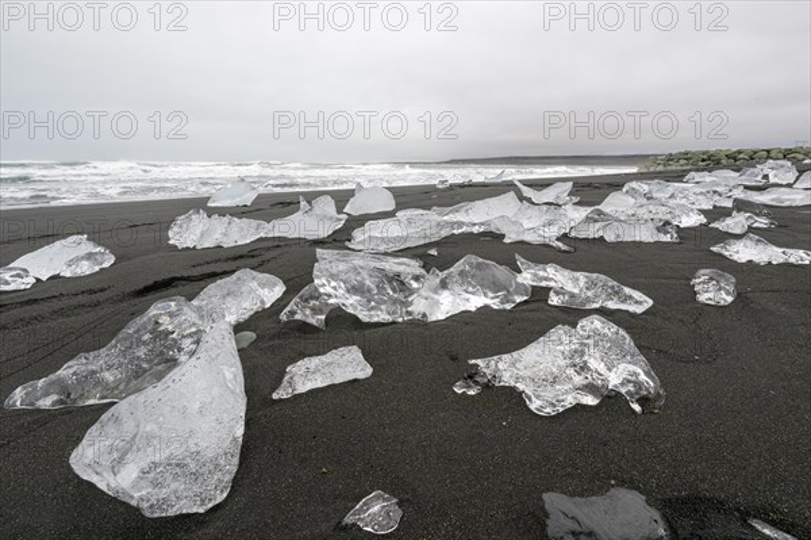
Question: what depth is the ice with dark streak @ (576, 370) at
Use meters. No need to be exact.
Answer: About 1.3m

Question: what depth is the spot at pixel (83, 371) at
Use meters. No need to be exact.
Answer: About 1.4m

Question: what depth is the spot at pixel (410, 320) at
Use meters. No need to be exact.
Answer: About 1.7m

Question: what depth is the spot at pixel (465, 429) at
Use meters. No need to be exact.
Answer: About 1.2m

Question: what depth is the spot at pixel (165, 353) at
Use meters. No need to be exact.
Answer: About 1.4m

Question: Tell me how far it is between the spot at pixel (83, 371) and the ice with dark streak @ (576, 370). Use meters. No need to be exact.
Answer: About 1.4m

Question: Could you work out the distance between the spot at pixel (165, 353) and the spot at pixel (410, 320)? Use meters. No need to be exact.
Answer: About 0.8m

